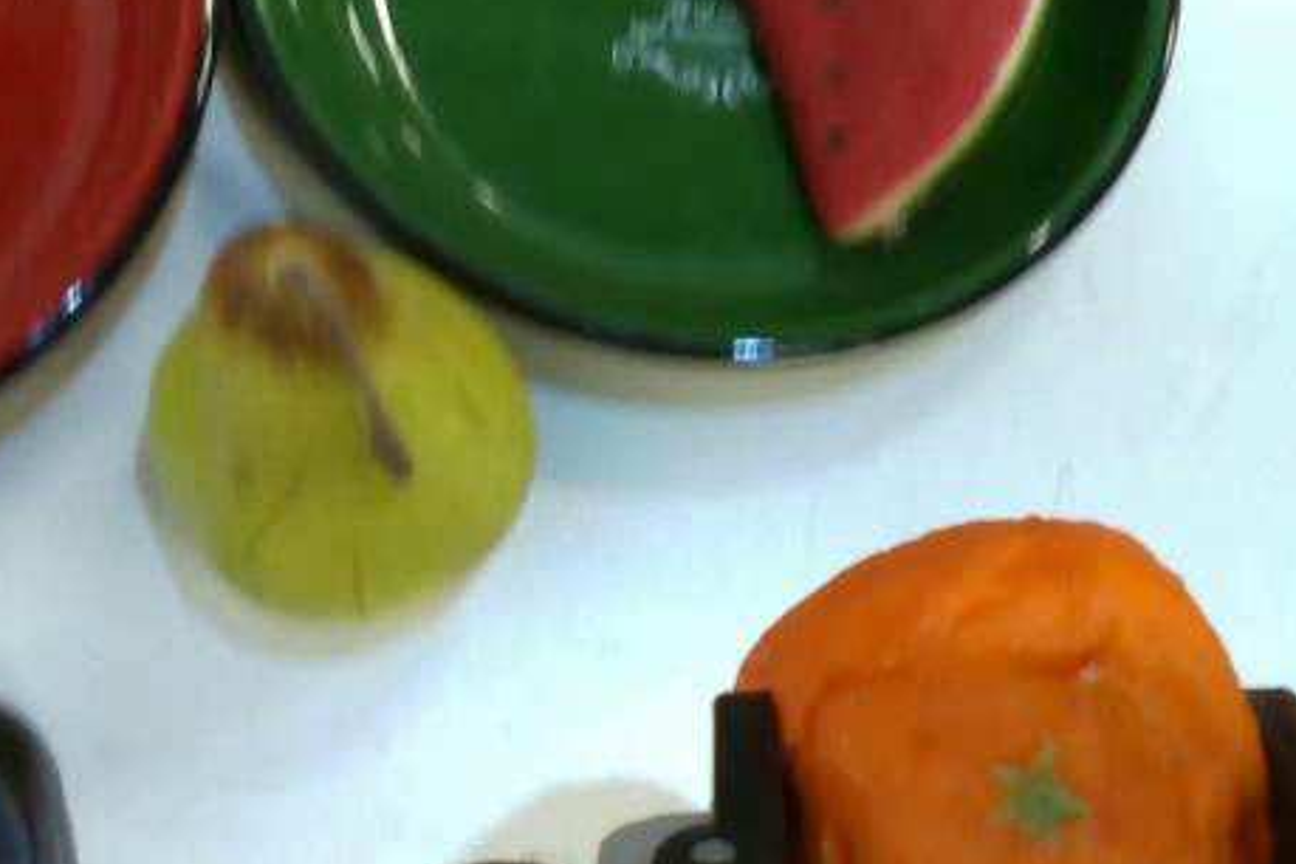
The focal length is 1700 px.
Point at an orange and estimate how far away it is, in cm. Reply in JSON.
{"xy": [1020, 735], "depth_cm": 16.1}
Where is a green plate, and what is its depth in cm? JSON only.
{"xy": [495, 26], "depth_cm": 41.2}
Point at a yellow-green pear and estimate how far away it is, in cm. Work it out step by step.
Pixel: (337, 424)
Edge pixels: (174, 341), (507, 527)
Apparent size = √((507 - 174)² + (527 - 341)²) = 381 px
Real size ≈ 7.2 cm
Depth = focal length × real size / apparent size = 1700 × 7.2 / 381 = 32.1 cm
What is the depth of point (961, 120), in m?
0.39
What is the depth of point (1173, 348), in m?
0.42
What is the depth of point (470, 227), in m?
0.39
